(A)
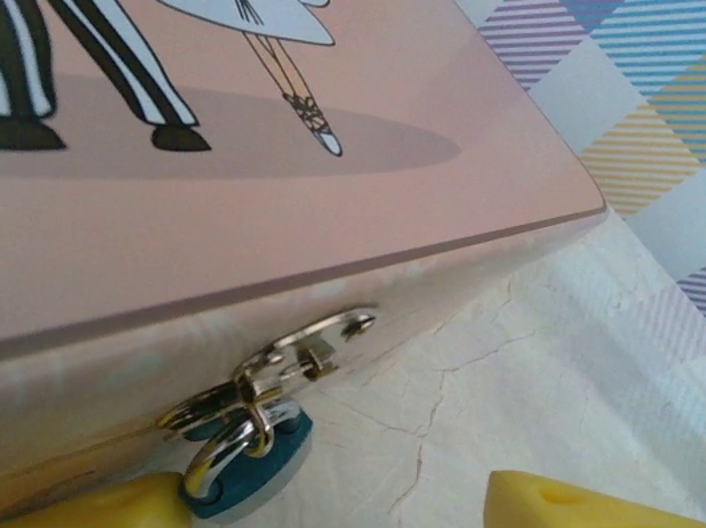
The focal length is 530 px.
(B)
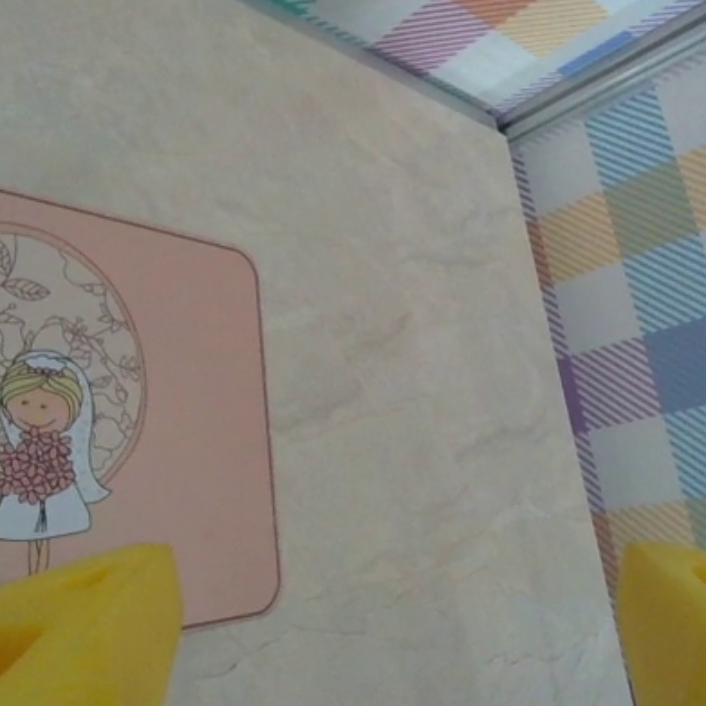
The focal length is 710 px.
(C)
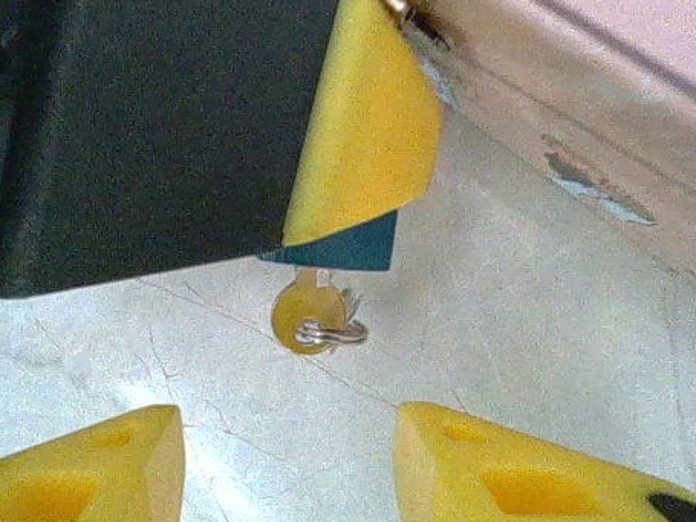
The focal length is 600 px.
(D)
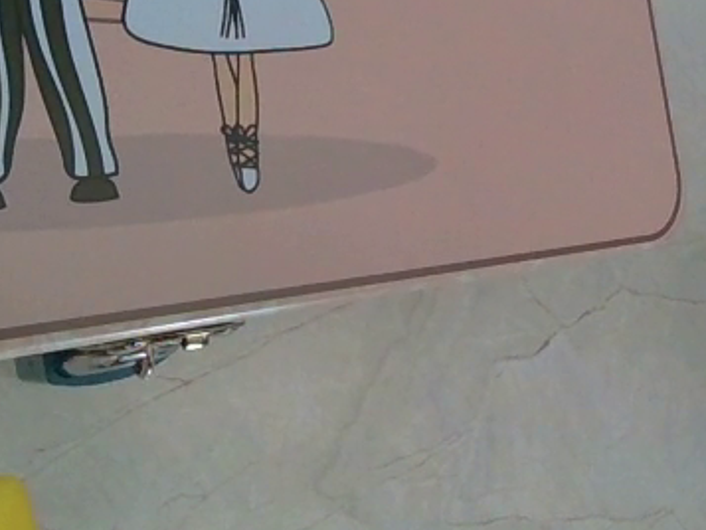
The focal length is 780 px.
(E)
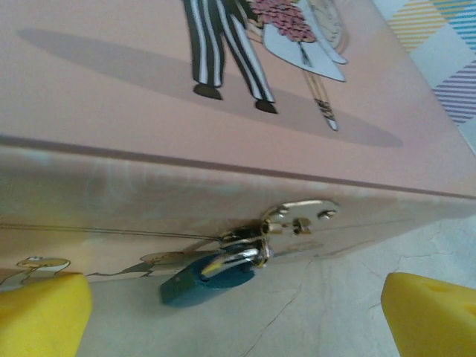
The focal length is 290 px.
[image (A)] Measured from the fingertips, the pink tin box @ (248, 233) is 0.058 m away.
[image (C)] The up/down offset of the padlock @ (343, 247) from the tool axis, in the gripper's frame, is 0.021 m up.
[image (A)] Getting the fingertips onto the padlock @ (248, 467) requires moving 0.014 m left, 0.014 m up and 0.007 m back.
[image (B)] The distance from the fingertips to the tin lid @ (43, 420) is 0.218 m.
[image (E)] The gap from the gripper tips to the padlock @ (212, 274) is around 0.009 m.
